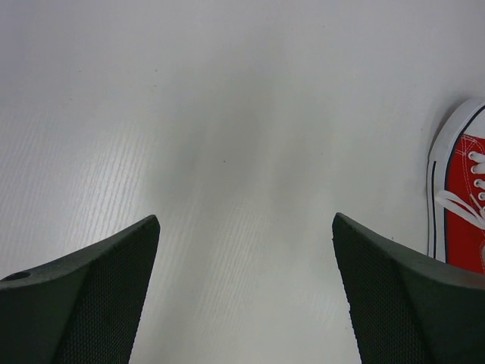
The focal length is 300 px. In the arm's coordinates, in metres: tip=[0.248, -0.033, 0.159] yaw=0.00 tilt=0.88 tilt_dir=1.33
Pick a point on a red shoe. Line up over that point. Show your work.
Red shoe: pixel (457, 155)
Spot straight below the gripper: (203, 198)
Offset right in the image ≈ 0.289 m
Offset up in the image ≈ 0.043 m
Image right, in the arm's axes = (cos(yaw), sin(yaw)) = (cos(0.00), sin(0.00)) = (1.000, 0.000)
Image up, in the arm's axes = (-sin(yaw), cos(yaw)) = (0.000, 1.000)
Move = offset right × image right + offset up × image up = 0.289 × (1.000, 0.000) + 0.043 × (0.000, 1.000) = (0.289, 0.043) m
Target = tip + move = (0.248, -0.033) + (0.289, 0.043) = (0.537, 0.010) m
Length of the move = √(0.289² + 0.043²) = 0.292 m
Already lined up (within 0.02 m)? 0.292 ≥ 0.02, so no
